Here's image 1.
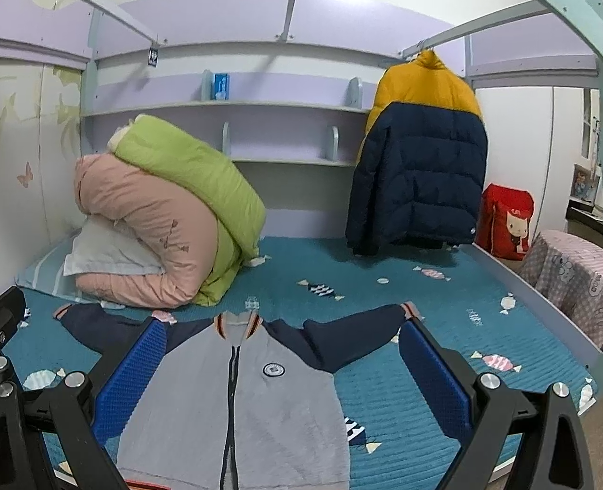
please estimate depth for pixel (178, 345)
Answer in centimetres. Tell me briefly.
Depth: 65.1 cm.
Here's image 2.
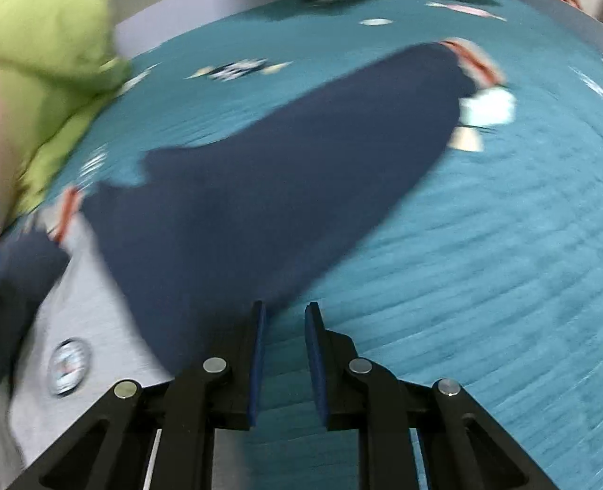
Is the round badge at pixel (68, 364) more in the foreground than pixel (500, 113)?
Yes
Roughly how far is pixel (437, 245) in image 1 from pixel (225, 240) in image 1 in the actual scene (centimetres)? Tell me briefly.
Around 92.2 cm.
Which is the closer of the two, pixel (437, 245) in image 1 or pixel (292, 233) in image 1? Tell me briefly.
Pixel (437, 245) in image 1 is in front.
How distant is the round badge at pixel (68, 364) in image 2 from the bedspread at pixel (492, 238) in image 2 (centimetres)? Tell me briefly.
Approximately 33.3 cm.
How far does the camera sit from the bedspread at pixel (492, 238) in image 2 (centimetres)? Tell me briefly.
That's 16.6 cm.
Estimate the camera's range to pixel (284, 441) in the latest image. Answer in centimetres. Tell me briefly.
Roughly 12.8 cm.
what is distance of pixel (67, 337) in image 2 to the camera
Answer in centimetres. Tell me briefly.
The depth is 17.8 cm.
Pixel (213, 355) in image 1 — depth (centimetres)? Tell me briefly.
Roughly 64.4 cm.
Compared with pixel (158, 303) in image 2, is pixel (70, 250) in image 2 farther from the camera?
Yes
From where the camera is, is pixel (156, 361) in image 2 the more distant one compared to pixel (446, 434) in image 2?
Yes
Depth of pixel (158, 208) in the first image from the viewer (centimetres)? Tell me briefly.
That's 73.2 cm.
